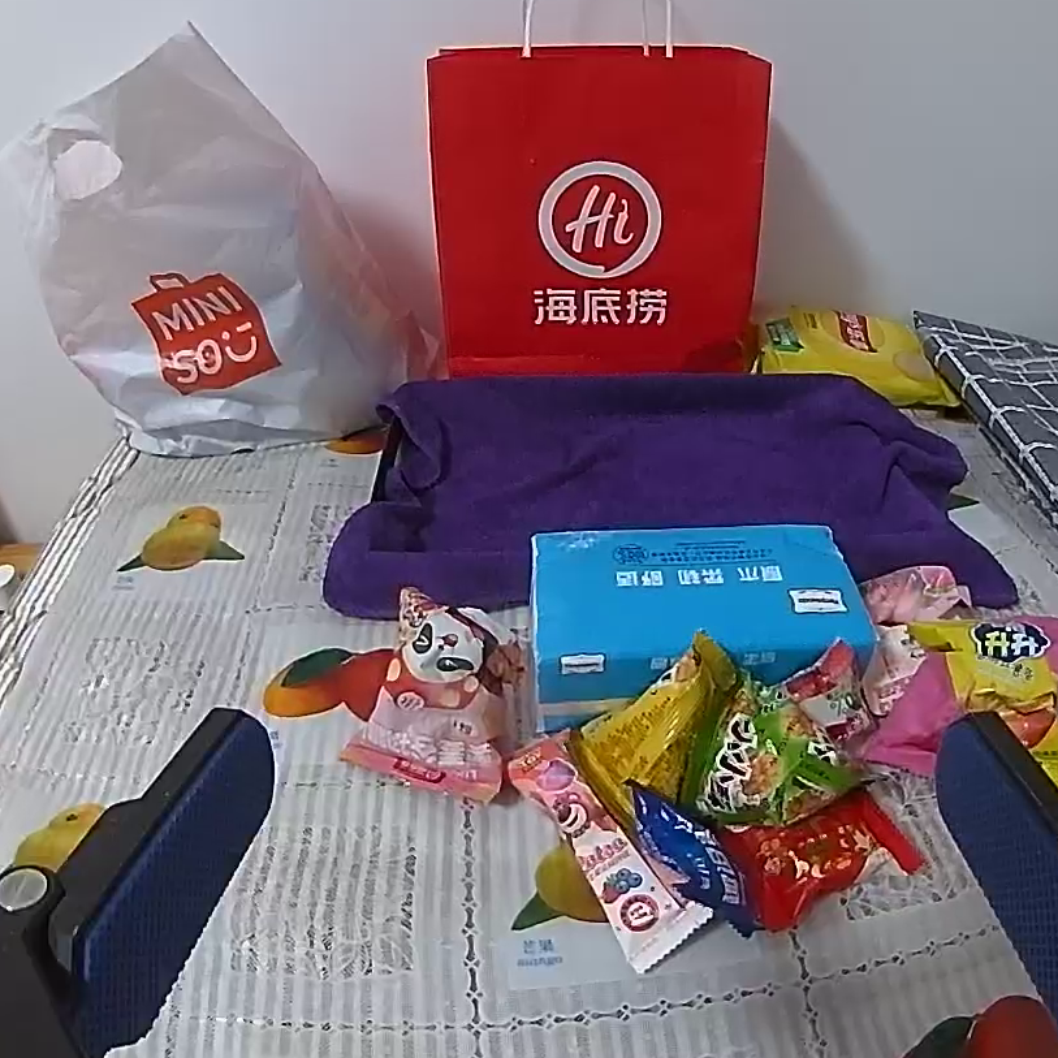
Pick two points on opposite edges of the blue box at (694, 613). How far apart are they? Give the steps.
Real size ≈ 15.1 cm
Edge pixels: (533, 633), (857, 594)
Size in the image = √((857 - 533)² + (633 - 594)²) = 326 px
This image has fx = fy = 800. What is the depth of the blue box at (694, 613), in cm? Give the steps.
Distance from the camera = focal length × real size / size in the image = 800 × 15.1 / 326 = 37.1 cm
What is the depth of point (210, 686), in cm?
37.2
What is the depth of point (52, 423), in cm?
67.6
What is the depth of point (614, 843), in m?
0.286
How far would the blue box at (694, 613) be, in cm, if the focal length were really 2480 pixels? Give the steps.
Distance from the camera = focal length × real size / size in the image = 2480 × 15.1 / 326 = 114.9 cm
